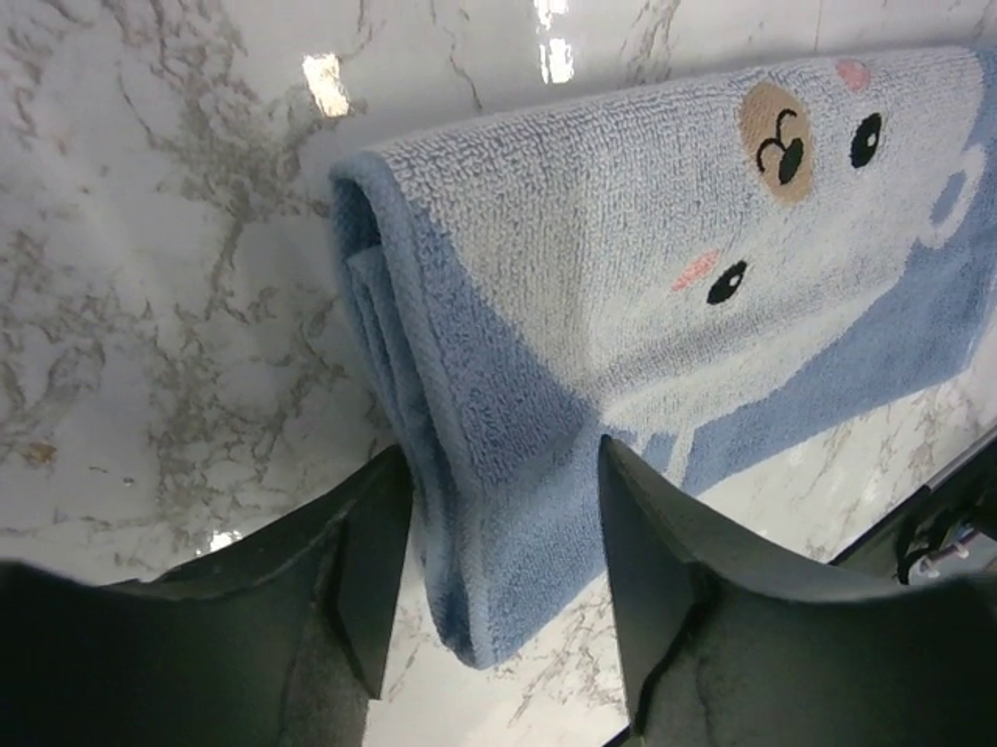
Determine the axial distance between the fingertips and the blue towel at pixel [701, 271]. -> Around 34 millimetres.
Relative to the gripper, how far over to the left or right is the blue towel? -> 49 millimetres right.
